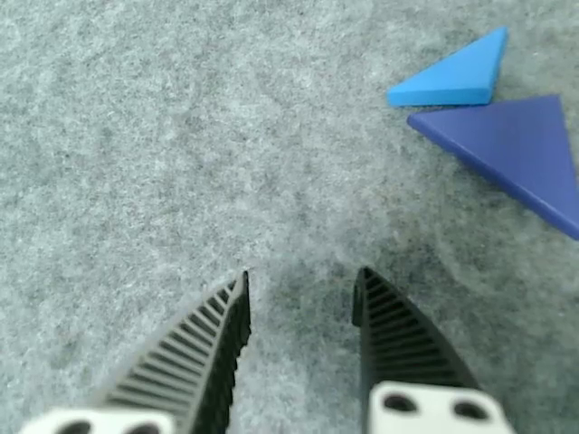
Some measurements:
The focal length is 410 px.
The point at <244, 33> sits 0.16 m from the camera.
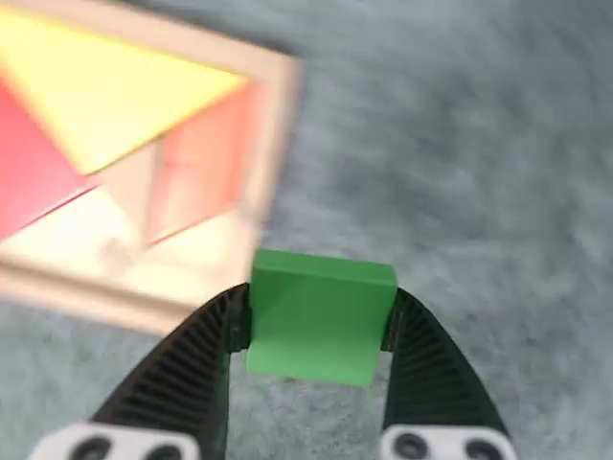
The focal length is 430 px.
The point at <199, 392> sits 0.09 m from the camera.
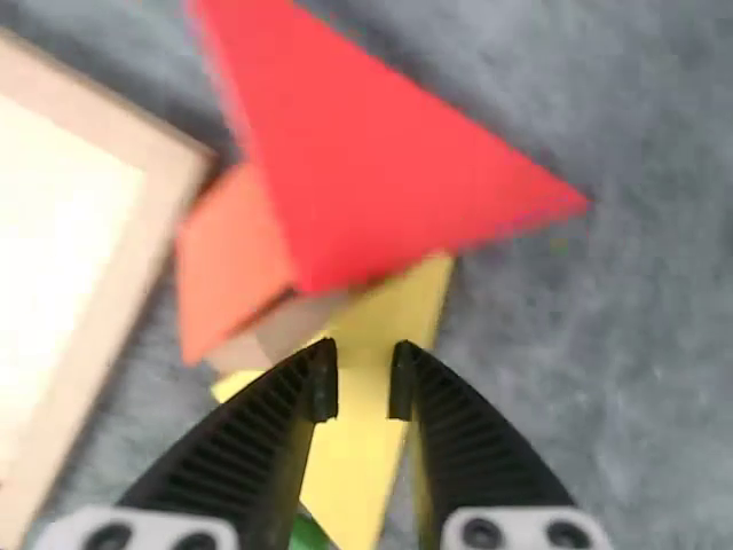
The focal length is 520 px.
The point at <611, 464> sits 0.15 m from the camera.
